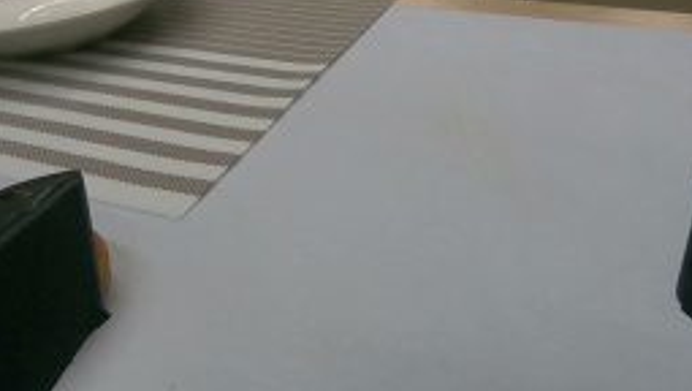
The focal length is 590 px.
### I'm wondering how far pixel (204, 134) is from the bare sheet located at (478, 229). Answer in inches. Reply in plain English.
From the bare sheet located at (478, 229) to pixel (204, 134) it is 5.6 inches.

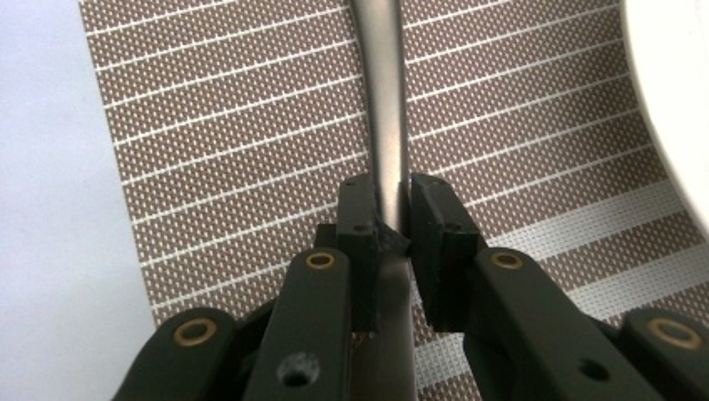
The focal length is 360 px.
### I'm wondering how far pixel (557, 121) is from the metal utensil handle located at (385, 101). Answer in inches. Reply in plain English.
From the metal utensil handle located at (385, 101) to pixel (557, 121) it is 2.4 inches.

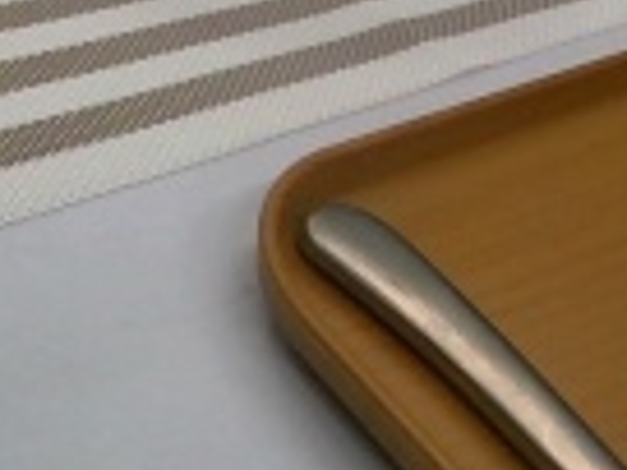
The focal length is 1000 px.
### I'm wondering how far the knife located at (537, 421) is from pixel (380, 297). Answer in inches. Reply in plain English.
From pixel (380, 297) to the knife located at (537, 421) it is 1.3 inches.

